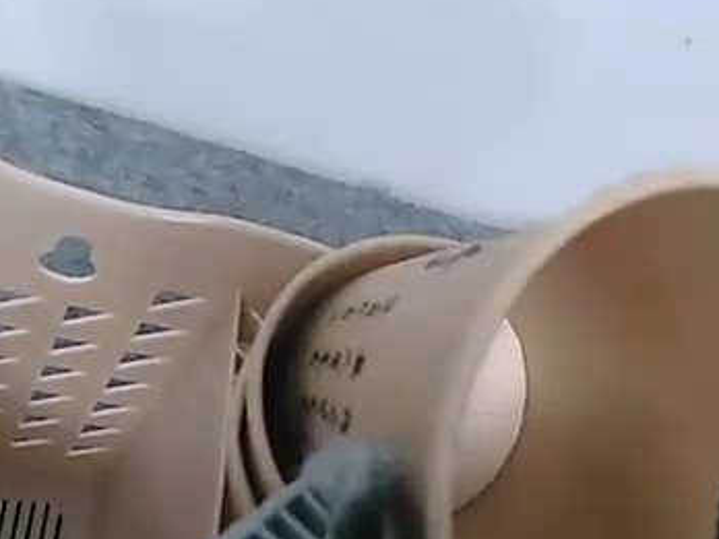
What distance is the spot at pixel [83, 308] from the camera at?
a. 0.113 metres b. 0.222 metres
b
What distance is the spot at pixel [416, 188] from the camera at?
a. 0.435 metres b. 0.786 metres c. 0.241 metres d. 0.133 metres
a
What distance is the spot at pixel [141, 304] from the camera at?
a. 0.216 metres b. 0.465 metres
a
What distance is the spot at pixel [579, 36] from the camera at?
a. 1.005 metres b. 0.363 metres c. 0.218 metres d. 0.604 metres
b
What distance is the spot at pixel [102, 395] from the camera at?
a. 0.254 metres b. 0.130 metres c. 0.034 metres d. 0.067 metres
a
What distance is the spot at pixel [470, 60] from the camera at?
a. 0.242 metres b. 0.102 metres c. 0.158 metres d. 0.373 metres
d
